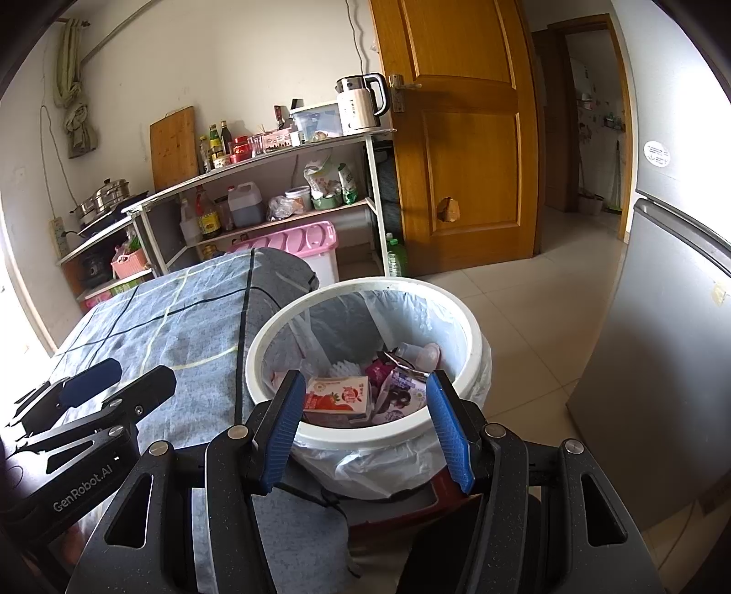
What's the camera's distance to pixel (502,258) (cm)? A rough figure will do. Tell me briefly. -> Looks like 140 cm.
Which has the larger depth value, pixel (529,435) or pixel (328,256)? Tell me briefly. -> Pixel (328,256), I'd say.
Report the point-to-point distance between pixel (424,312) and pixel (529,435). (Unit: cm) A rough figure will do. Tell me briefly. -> The distance is about 59 cm.
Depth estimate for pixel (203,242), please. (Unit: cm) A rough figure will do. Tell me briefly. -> 128 cm.
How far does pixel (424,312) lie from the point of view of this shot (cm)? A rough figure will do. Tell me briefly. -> Roughly 35 cm.
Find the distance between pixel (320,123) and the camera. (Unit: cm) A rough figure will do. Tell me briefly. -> Depth: 105 cm.
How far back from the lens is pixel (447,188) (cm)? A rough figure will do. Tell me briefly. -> It's 118 cm away.
